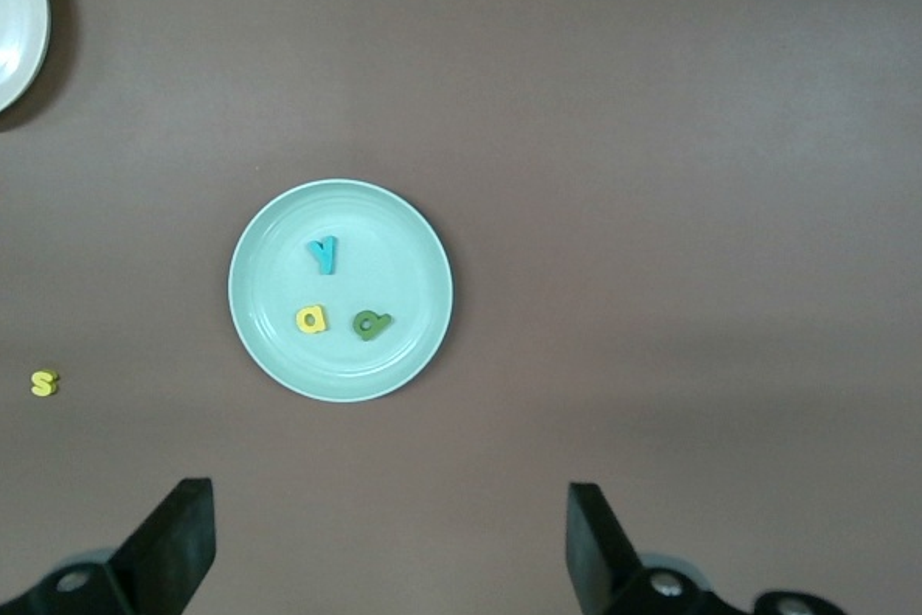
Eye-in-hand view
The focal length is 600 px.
Prompt: Estimate the sideways and vertical offset of the plate near (391, 271) from the gripper's line of sight. (Unit: cm)
Response: 2.5 left / 2.1 up

Prompt: Determine if the end effector, advanced 70 cm along its pointing direction, would still be short of the plate near (391, 271).
Response: no

